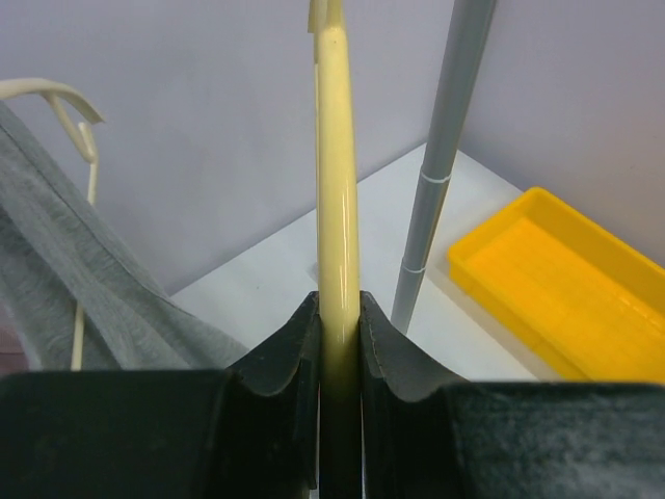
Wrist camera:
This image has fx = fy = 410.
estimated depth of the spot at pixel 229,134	21.0 inches
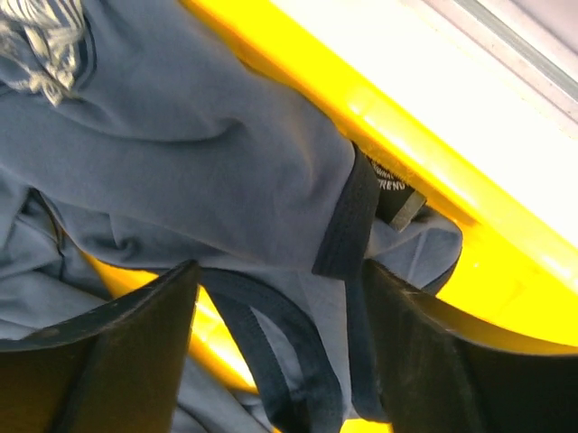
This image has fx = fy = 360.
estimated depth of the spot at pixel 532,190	6.4 inches
